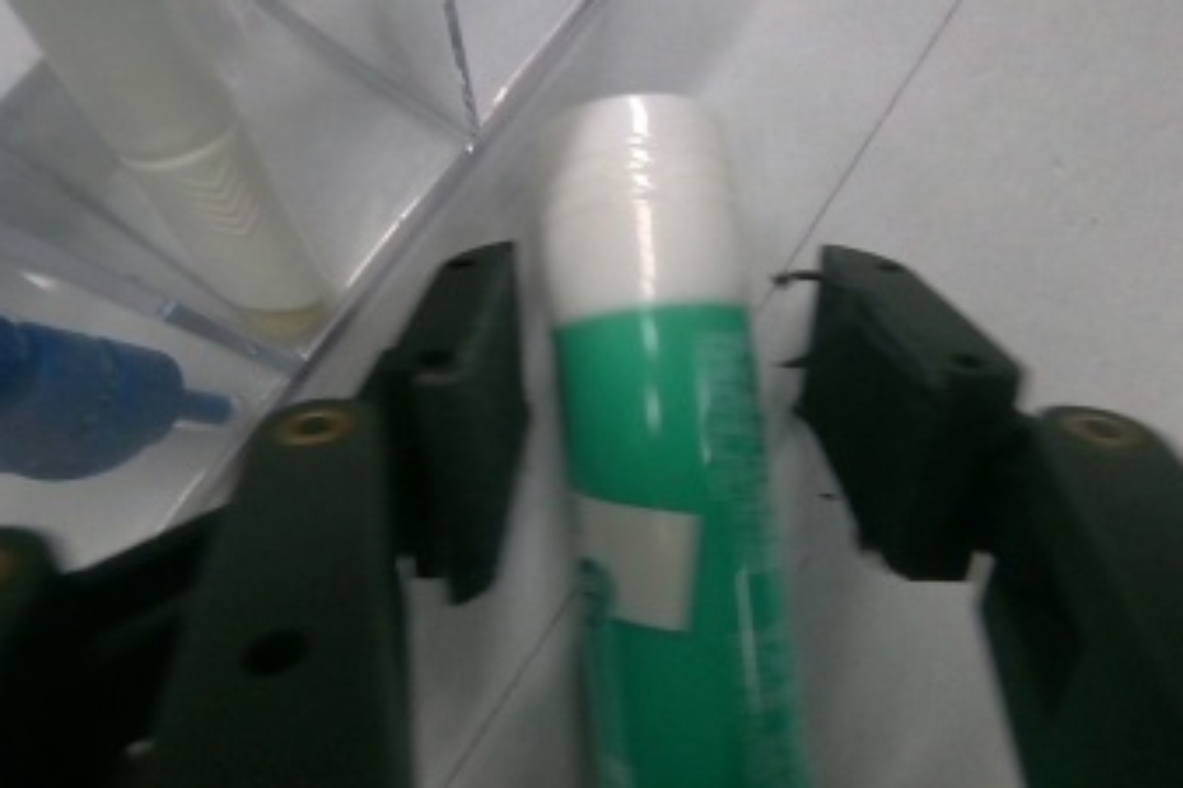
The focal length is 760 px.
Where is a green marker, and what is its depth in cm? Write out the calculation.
Pixel: (663, 485)
Opposite edges: (566, 463), (764, 440)
Span in pixels = √((764 - 566)² + (463 - 440)²) = 199 px
Real span ≈ 2.3 cm
Distance from the camera = focal length · real span / span in pixels = 760 · 2.3 / 199 = 8.8 cm
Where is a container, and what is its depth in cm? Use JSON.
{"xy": [400, 64], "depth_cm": 11.3}
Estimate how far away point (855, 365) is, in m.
0.086
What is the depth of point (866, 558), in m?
0.108
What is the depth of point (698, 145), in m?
0.096
